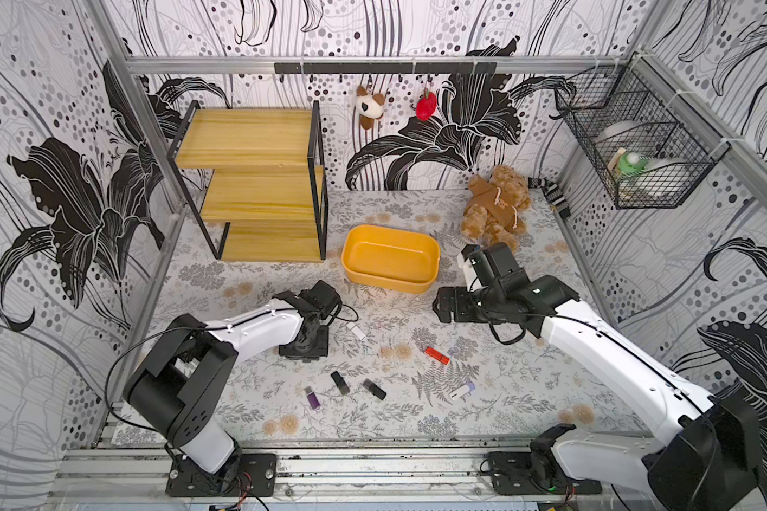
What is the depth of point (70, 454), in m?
0.795
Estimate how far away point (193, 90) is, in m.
1.000
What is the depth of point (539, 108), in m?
1.061
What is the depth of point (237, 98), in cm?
103.0
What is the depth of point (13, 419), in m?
0.673
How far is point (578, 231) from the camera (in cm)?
117.8
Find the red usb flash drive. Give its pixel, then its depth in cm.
(432, 352), 91.2 cm
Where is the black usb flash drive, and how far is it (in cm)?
(342, 386), 85.9 cm
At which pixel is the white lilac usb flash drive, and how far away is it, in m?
(469, 387), 0.850 m
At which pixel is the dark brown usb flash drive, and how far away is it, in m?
(380, 394), 0.850 m
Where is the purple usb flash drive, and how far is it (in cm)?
(313, 399), 84.5 cm
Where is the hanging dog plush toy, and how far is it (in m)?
(370, 105), 0.958 m
